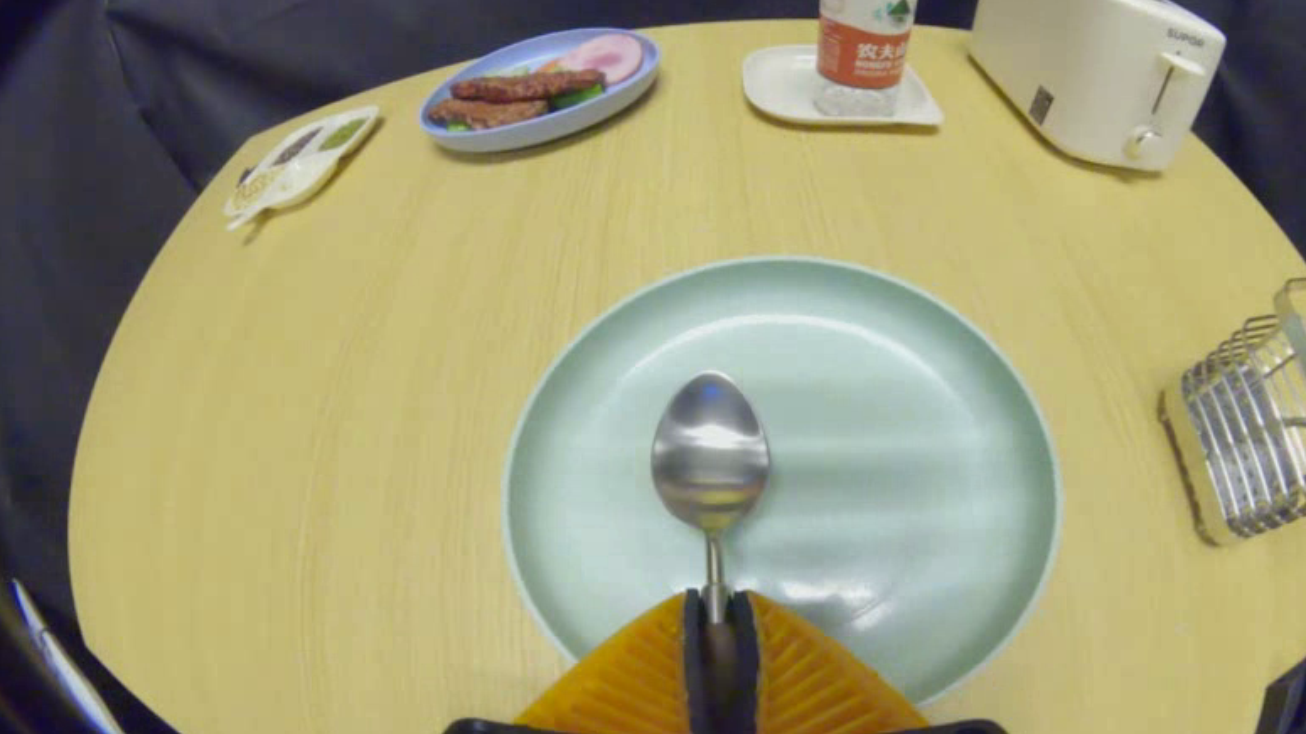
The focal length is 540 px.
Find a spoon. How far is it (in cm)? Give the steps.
Position in the image: (711, 443)
Opposite edges: (673, 514), (768, 477)
Size in the image = √((768 - 673)² + (514 - 477)²) = 102 px
Real size ≈ 3.5 cm
Distance from the camera = focal length · real size / size in the image = 540 · 3.5 / 102 = 18.5 cm
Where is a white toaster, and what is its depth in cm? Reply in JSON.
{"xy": [1094, 53], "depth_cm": 22.9}
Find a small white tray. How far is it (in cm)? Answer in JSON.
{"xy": [779, 69], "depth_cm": 39.0}
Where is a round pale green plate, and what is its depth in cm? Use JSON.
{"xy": [899, 532], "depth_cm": 18.8}
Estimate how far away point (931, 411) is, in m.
0.216
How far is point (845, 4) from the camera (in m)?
0.254
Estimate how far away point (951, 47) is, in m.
0.434
